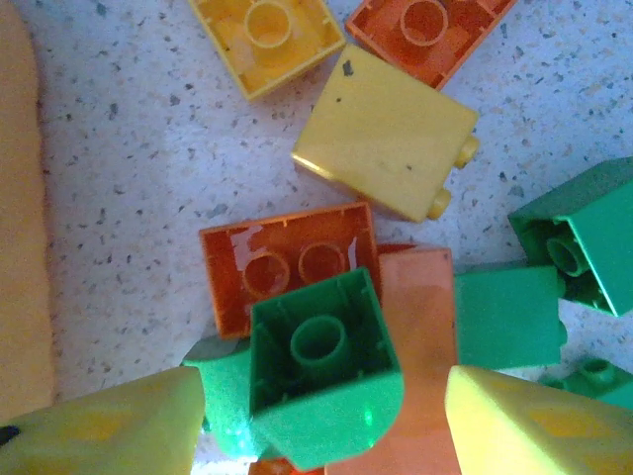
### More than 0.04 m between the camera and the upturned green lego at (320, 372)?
Yes

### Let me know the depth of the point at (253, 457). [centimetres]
11.0 cm

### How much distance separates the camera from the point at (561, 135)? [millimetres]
130 mm

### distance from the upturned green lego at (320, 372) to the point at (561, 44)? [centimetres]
13.2 cm

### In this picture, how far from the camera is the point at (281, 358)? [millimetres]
96 mm

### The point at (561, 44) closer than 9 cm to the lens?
No

